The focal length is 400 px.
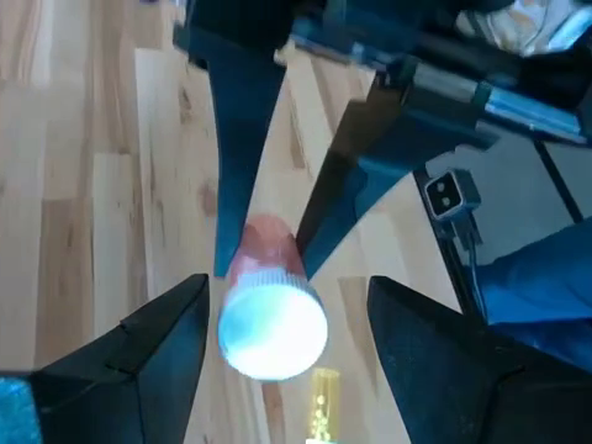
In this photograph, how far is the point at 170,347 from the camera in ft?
0.23

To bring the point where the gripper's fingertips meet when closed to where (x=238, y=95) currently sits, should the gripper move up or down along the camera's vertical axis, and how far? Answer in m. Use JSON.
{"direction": "up", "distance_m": 0.058}

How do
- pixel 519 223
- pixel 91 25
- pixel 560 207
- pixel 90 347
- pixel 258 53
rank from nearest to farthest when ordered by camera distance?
pixel 90 347 → pixel 258 53 → pixel 91 25 → pixel 519 223 → pixel 560 207

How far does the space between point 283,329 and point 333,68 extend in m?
0.49

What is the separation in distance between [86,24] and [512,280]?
967 millimetres

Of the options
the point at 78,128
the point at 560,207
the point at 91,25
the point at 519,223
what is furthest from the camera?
the point at 560,207

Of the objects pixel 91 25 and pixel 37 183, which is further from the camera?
pixel 91 25

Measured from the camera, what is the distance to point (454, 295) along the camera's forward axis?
1.449ft

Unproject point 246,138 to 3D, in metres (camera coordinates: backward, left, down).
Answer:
(-0.124, 0.016, -0.026)

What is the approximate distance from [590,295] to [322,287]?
0.69 meters

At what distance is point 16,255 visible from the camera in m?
0.31

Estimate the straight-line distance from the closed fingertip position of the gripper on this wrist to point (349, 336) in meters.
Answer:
0.29

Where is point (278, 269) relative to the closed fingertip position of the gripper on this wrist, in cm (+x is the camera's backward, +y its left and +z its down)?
(-0.3, 0.5, -0.7)

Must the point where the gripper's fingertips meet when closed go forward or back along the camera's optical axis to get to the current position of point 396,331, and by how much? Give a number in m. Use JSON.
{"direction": "back", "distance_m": 0.018}

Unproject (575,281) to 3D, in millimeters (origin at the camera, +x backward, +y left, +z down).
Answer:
(-831, -548, 118)

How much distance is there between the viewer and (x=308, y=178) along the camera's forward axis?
1.451 ft

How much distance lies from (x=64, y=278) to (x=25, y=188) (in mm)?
94

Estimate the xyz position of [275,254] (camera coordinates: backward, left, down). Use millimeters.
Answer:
(-125, 7, 10)

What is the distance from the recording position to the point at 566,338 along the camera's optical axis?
912 millimetres

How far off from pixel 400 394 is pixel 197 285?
5.2 cm

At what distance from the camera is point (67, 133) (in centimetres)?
37.1

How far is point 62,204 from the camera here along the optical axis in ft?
1.12

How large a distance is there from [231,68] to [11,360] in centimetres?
29.6

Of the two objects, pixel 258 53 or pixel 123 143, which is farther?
pixel 123 143

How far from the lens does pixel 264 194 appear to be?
1.363ft

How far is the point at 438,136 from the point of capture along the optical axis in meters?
0.12

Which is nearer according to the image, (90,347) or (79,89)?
(90,347)
